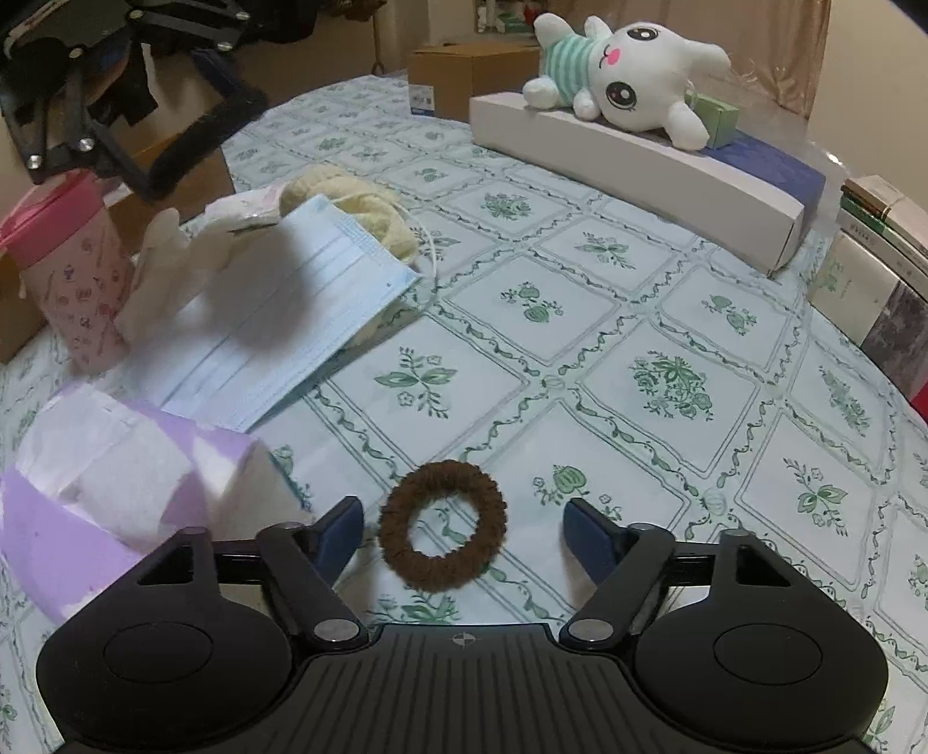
In image coordinates where x increases rightward, what sign, positive or negative, does the horizontal displacement from the white plush bunny to the brown scrunchie have?
=> Negative.
If the brown scrunchie were put where the white plush bunny is and the white plush bunny where the brown scrunchie is, would the white plush bunny be moving away from the camera?
=> No.
To bring the white plush bunny toward the brown scrunchie, should the gripper drag it leftward in the image?
=> Yes.
Would a stick that only spans the distance from the camera to the white plush bunny be long enough to touch the brown scrunchie from the camera?
=> Yes.
Scanning upward from the bottom edge of the image, which of the brown scrunchie or the white plush bunny do you hit last?
=> The white plush bunny.
